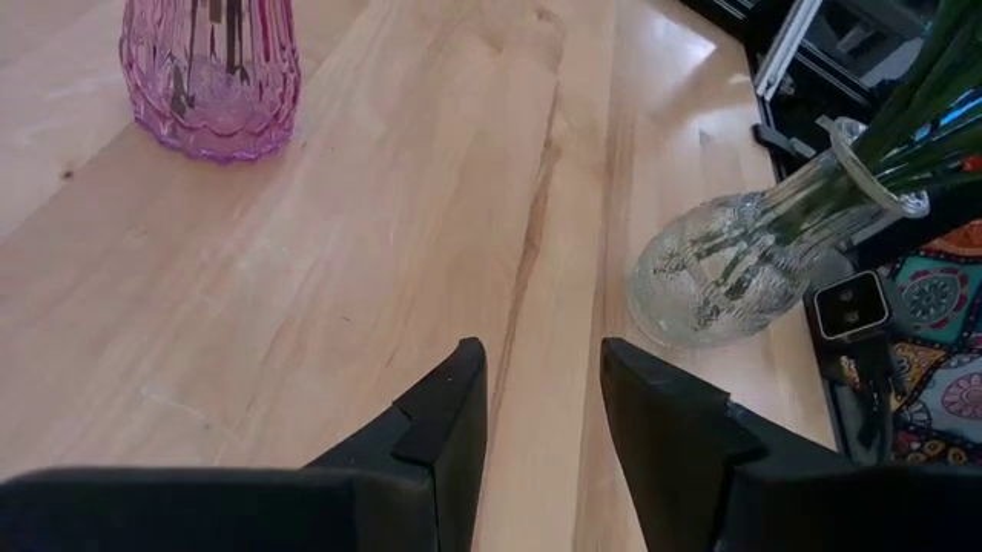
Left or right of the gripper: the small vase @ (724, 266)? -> right
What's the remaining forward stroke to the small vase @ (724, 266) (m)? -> 0.125
